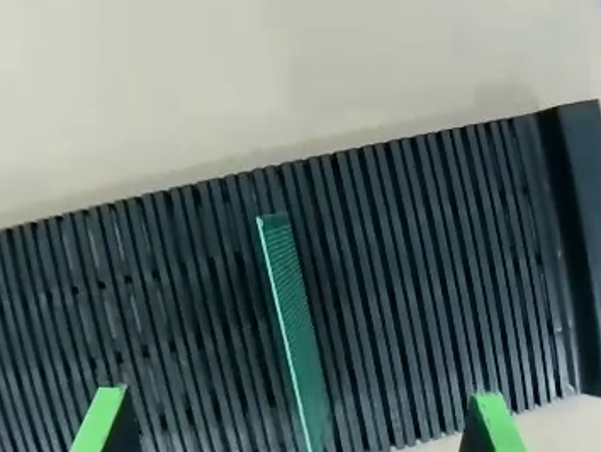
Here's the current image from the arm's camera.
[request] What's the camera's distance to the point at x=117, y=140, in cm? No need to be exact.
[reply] The camera is separated from the point at x=117, y=140 by 35 cm.
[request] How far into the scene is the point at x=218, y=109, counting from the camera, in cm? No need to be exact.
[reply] From the viewpoint of this photo, the point at x=218, y=109 is 35 cm away.
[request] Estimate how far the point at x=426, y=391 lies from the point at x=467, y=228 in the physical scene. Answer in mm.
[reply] The point at x=467, y=228 and the point at x=426, y=391 sit about 98 mm from each other.
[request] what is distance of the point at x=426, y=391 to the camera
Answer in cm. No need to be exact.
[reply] The point at x=426, y=391 appears at a camera distance of 34 cm.
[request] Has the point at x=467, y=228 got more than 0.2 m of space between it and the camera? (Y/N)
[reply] Y
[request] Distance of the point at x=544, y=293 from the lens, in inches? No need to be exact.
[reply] The camera is separated from the point at x=544, y=293 by 14 in.
